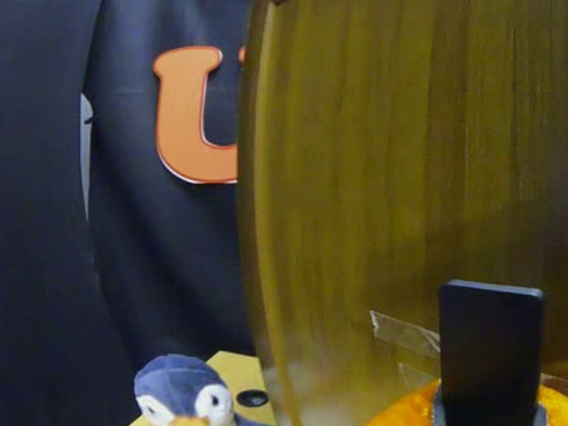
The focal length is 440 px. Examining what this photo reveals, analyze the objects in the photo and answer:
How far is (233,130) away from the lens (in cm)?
81.2

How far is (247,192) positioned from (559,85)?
24.5cm

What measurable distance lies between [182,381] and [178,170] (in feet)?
1.80

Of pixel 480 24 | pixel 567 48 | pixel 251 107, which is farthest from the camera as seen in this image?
pixel 251 107

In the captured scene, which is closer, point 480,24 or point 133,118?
point 480,24

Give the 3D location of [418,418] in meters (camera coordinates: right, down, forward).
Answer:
(0.030, 0.064, 0.102)

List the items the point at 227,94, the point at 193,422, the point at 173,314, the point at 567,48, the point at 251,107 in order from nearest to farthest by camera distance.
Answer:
the point at 567,48, the point at 251,107, the point at 193,422, the point at 227,94, the point at 173,314

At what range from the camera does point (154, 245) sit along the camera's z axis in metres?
0.90

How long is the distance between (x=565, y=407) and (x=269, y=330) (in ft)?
0.86

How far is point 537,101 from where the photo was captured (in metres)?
0.11

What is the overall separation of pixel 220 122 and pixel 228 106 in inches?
1.45

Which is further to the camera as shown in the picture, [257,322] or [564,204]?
[257,322]

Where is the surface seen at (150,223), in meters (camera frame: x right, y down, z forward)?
(-0.291, 0.025, 0.888)

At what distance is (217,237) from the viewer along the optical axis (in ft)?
2.79

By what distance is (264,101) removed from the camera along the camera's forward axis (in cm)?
29.6

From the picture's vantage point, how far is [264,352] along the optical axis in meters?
0.35

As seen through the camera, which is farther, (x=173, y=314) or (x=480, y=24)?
(x=173, y=314)

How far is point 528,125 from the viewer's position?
117 millimetres

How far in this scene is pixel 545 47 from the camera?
0.11 meters

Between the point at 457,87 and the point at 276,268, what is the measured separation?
0.681 feet

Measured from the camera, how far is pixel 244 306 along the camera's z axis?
33.77 inches

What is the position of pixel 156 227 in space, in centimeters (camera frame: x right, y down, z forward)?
(-27.8, 3.4, 88.6)

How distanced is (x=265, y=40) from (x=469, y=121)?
0.20m
